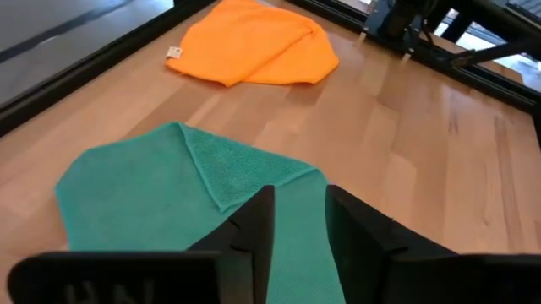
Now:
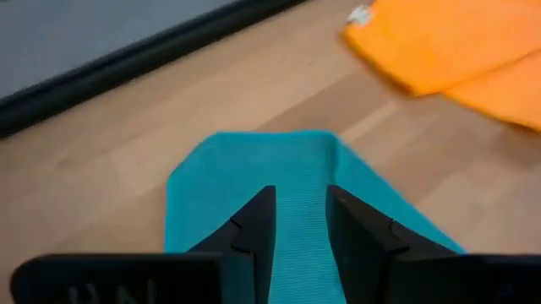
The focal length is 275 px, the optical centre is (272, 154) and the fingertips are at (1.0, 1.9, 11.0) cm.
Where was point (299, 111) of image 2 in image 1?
[150, 118]
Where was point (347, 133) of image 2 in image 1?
[191, 120]
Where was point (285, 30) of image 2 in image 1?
[122, 74]
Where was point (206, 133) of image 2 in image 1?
[79, 152]
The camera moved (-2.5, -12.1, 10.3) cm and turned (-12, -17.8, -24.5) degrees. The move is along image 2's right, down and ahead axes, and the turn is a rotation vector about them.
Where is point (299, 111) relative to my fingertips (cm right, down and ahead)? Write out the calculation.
Same point in image 1: (150, 118)
Lens distortion: small
With the camera's turn undone = (150, 118) rotated by (12, 17.8, 24.5) degrees = (273, 33)
Disparity in y = 33 − 111 = -78 px
Pixels from centre = 33 − 154 = -121 px
Depth = (focal length × move down − pixels from centre × move ahead) ÷ disparity = (275 × (-12.1) − (-121) × 10.3) ÷ (-78) = (-3327.5 − (-1246.3)) ÷ (-78) = -2081.2 ÷ (-78) = 26.7 cm
Right of the camera = (x − centre x) × depth ÷ focal length = (299 − 272) × 26.7 ÷ 275 = 2.6 cm
Down from the camera = (y − centre y) × depth ÷ focal length = (111 − 154) × 26.7 ÷ 275 = -4.2 cm
Offset = (right, down, depth) − fingertips = (2.6, -4.2, 26.7) − (1.0, 1.9, 11.0) = (1.6, -6.1, 15.7) cm
Between the fingers? no
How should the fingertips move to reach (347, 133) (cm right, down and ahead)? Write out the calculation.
Same point in image 1: (191, 120)
Lens distortion: small
With the camera's turn undone = (191, 120) rotated by (12, 17.8, 24.5) degrees = (309, 49)
Disparity in y = 49 − 133 = -84 px
Pixels from centre = 49 − 154 = -105 px
Depth = (focal length × move down − pixels from centre × move ahead) ÷ disparity = (275 × (-12.1) − (-105) × 10.3) ÷ (-84) = (-3327.5 − (-1081.5)) ÷ (-84) = -2246 ÷ (-84) = 26.7 cm
Right of the camera = (x − centre x) × depth ÷ focal length = (347 − 272) × 26.7 ÷ 275 = 7.3 cm
Down from the camera = (y − centre y) × depth ÷ focal length = (133 − 154) × 26.7 ÷ 275 = -2.0 cm
Offset = (right, down, depth) − fingertips = (7.3, -2.0, 26.7) − (1.0, 1.9, 11.0) = (6.3, -3.9, 15.7) cm
Between the fingers? no
